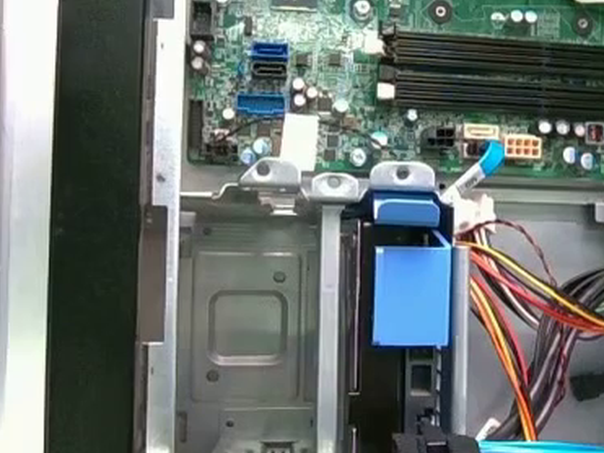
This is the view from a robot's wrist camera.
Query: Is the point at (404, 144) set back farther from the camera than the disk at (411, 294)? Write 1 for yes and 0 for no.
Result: 1
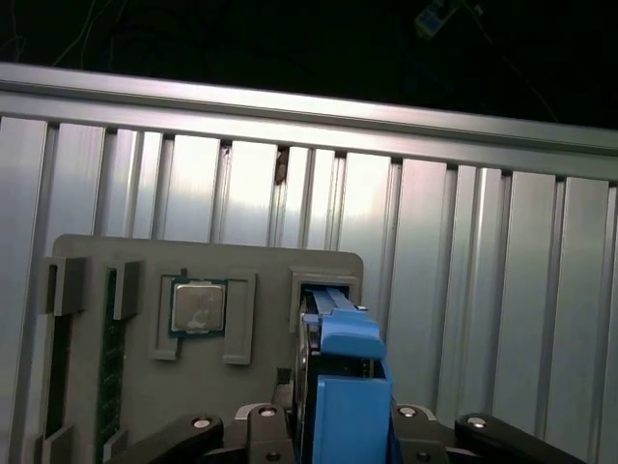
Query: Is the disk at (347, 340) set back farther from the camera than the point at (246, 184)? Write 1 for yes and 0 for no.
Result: 0
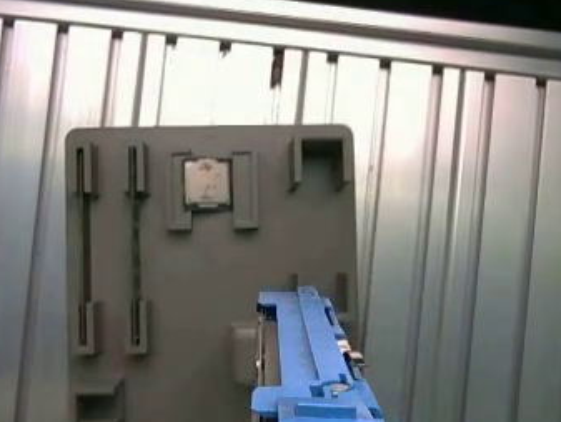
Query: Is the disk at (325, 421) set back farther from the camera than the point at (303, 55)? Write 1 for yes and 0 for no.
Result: 0
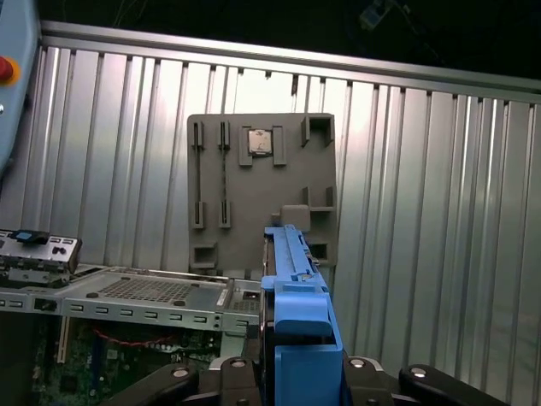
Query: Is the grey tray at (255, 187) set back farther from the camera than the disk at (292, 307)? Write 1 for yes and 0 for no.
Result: 1
